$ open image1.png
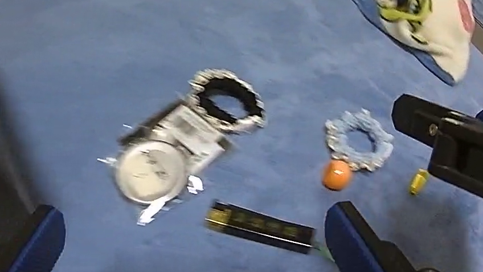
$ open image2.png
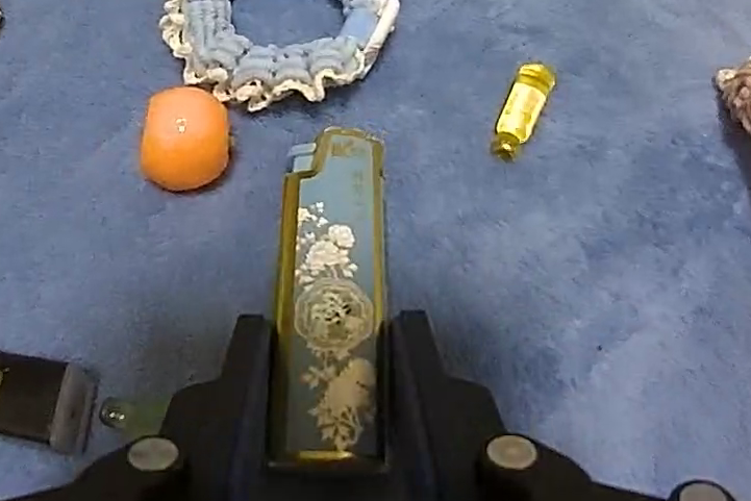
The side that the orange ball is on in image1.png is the right.
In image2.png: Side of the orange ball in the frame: left.
